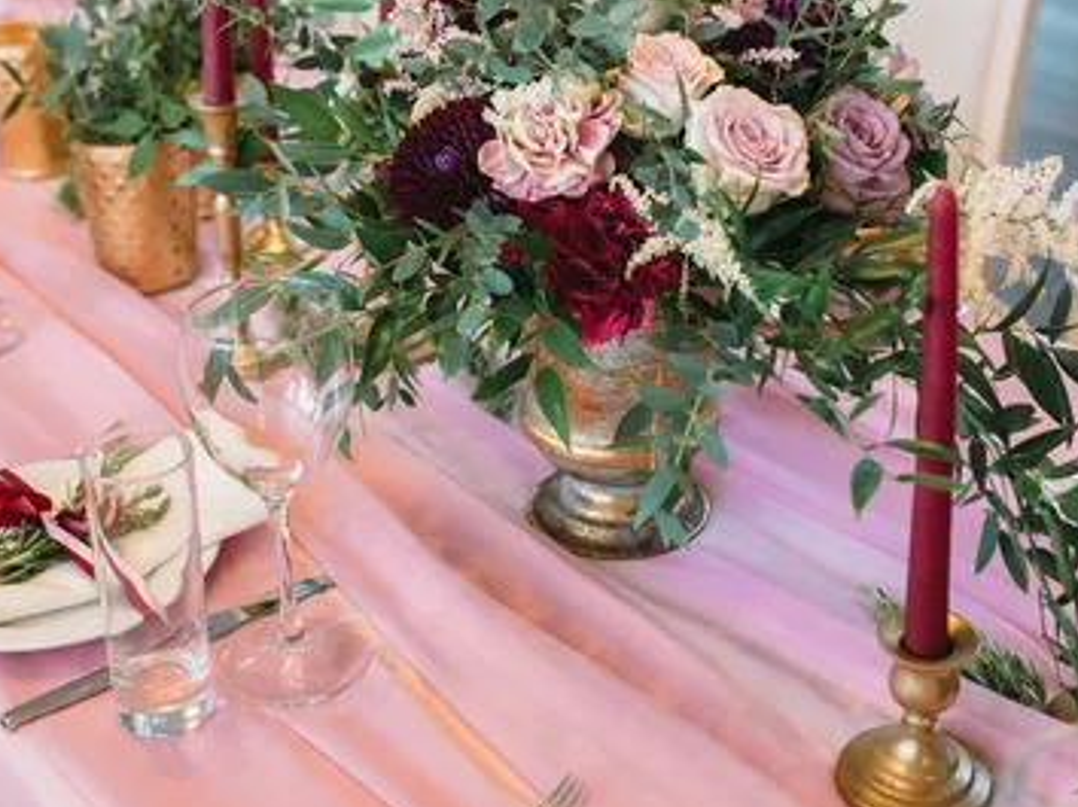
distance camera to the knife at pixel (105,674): 1.23 m
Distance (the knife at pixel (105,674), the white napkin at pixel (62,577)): 0.06 m
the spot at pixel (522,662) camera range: 1.22 m
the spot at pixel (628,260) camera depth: 1.18 m
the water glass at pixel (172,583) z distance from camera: 1.20 m
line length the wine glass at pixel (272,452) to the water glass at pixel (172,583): 0.08 m
